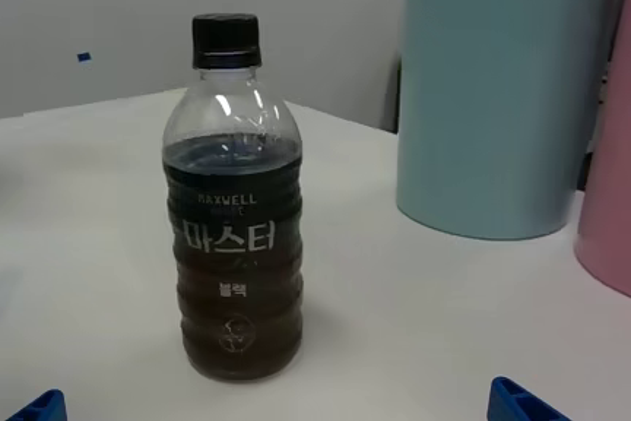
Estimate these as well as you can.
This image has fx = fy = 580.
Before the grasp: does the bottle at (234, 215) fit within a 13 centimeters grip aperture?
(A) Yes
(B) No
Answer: (A)
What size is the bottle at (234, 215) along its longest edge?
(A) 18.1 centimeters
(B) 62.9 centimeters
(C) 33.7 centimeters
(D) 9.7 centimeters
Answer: (A)
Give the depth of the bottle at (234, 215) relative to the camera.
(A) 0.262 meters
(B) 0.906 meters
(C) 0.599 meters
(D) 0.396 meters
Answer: (A)
